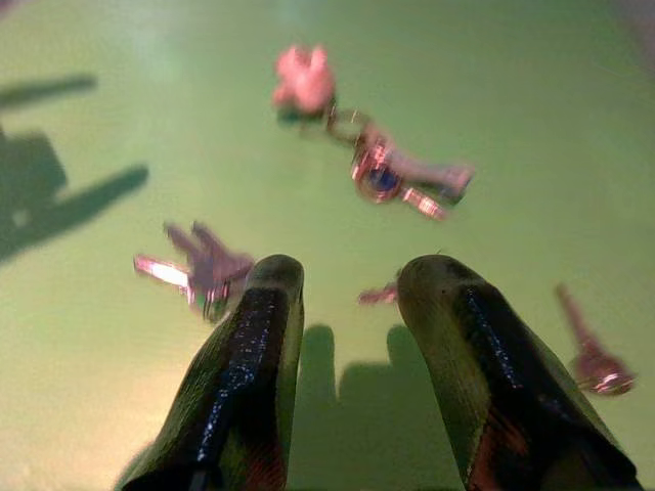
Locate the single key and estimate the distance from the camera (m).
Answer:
(587, 352), 0.191 m

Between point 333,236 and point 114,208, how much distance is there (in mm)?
109

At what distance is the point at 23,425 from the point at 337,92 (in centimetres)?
23.2

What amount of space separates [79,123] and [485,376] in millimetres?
245

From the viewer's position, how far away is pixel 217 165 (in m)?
0.22

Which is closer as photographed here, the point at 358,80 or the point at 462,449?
the point at 462,449

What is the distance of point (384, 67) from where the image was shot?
0.29 metres

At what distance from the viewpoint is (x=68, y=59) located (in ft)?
0.82

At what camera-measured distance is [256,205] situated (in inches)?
8.43

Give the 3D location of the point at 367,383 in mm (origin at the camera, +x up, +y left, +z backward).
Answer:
(-59, -17, -171)

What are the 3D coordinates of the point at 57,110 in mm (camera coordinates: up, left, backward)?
(72, 150, -230)

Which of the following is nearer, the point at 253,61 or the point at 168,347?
the point at 168,347

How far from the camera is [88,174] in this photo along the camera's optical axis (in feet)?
0.69

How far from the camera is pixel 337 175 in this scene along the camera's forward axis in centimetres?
23.1

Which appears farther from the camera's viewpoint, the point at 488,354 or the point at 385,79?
the point at 385,79

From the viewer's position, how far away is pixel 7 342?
0.16 metres

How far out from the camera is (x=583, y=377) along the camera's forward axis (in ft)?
0.59

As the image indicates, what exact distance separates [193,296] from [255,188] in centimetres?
6.7
